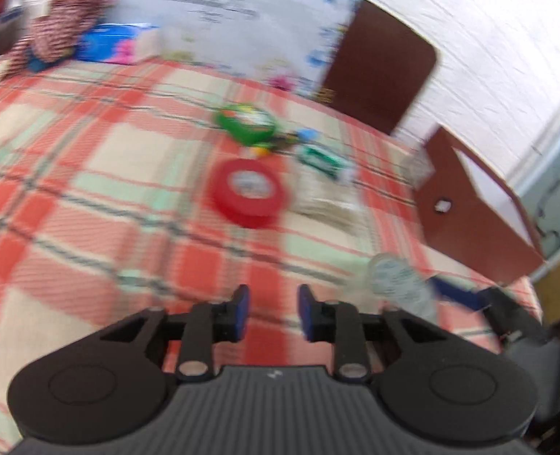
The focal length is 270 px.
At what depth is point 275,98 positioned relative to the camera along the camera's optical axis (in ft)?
1.37

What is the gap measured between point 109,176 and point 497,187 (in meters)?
0.64

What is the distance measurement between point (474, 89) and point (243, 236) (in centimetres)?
64.1

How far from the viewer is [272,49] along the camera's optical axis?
16.45 inches

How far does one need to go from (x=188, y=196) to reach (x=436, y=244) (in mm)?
311

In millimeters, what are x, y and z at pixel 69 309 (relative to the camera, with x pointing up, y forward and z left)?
(-51, 125, 131)

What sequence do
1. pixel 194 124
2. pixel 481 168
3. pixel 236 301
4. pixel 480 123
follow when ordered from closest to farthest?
pixel 236 301 → pixel 194 124 → pixel 481 168 → pixel 480 123

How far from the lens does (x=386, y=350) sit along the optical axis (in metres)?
0.08

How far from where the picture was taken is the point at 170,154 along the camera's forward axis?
247 millimetres

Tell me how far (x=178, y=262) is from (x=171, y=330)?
0.10 metres

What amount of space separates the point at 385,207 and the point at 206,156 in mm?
235

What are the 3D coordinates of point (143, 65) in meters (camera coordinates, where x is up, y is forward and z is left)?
(0.271, 0.350, 0.227)

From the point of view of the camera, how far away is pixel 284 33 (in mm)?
394

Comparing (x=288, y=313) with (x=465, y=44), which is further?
(x=465, y=44)

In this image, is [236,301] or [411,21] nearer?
[236,301]

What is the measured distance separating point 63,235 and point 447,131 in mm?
513

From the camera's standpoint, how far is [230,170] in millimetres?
241

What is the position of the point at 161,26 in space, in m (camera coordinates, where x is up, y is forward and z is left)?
(0.374, 0.362, 0.217)

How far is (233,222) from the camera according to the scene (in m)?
0.23

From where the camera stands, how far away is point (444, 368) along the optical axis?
0.176ft

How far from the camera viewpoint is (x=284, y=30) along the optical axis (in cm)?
39.0

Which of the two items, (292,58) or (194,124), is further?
(292,58)

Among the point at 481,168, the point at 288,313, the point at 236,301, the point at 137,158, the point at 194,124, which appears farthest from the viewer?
the point at 481,168
